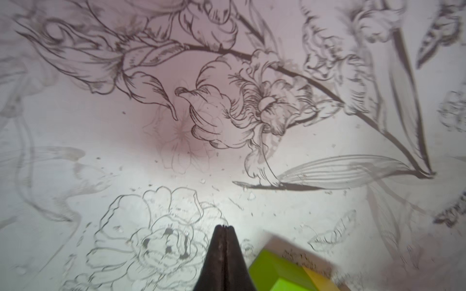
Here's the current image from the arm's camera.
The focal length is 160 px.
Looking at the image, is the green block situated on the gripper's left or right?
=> Right
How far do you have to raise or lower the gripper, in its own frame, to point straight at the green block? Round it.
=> Down by 7 cm
